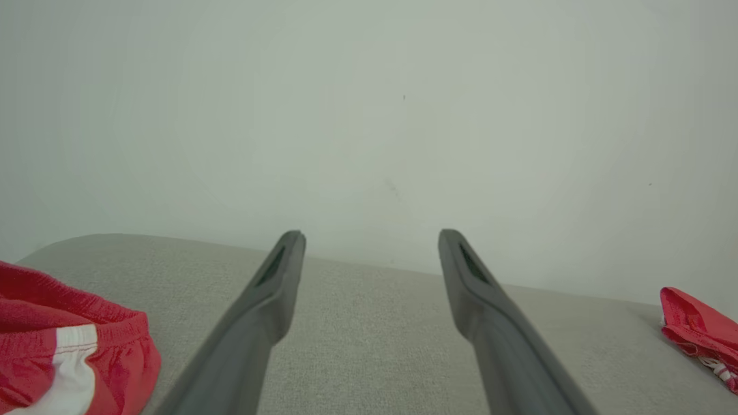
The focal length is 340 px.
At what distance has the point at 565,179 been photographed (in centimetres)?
66.5

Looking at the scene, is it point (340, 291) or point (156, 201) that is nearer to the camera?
point (340, 291)

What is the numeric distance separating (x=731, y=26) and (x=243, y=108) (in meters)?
0.931

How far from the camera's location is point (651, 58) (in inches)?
23.83

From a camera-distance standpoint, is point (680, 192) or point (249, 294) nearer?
point (249, 294)

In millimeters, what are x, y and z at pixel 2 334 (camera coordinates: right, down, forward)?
(-207, 72, 178)

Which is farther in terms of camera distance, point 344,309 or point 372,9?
point 372,9

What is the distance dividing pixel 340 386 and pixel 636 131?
72.9 cm

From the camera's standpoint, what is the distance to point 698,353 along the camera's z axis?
0.426 m

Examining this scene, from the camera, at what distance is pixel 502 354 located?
0.216 ft

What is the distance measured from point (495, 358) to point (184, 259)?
40.5 centimetres

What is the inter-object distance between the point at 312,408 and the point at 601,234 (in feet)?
2.384

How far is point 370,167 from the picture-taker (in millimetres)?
600

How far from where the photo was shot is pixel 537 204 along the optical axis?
67.7 cm

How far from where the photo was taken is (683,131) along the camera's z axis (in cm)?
66.5

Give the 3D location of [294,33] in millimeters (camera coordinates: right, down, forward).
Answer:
(-116, -271, 509)

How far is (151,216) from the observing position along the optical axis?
57.7 cm

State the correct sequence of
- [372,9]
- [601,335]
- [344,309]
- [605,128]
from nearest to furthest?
[344,309], [601,335], [372,9], [605,128]

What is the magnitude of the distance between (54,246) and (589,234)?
90.7cm

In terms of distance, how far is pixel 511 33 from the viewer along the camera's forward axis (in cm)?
55.6

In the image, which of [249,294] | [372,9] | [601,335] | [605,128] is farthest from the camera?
[605,128]

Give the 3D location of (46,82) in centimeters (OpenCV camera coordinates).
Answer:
(-49.9, -19.3, 48.1)

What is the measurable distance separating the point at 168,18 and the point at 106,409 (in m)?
0.515
